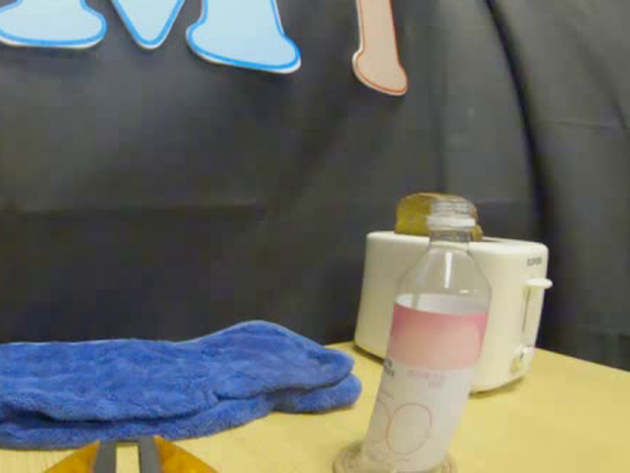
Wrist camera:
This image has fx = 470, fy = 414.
I'd like to know the distance between pixel (418, 188) and pixel (73, 403). Measure in centimeters. Tell me briefly.
Answer:
Approximately 63.4 cm.
More than 200 cm between the camera and pixel (418, 188)?
Answer:
no
Is pixel (73, 403) or pixel (371, 338) the nearer one? Tell me briefly.
Answer:
Closer: pixel (73, 403)
How far off is pixel (267, 311) from pixel (371, 338) in centimeters? Tell me briefly.
Answer:
The distance is about 14.8 cm.
How much distance lies between pixel (405, 195) and pixel (115, 168), point to point in centimeters? Tell me briefly.
Answer:
That's roughly 46.7 cm.
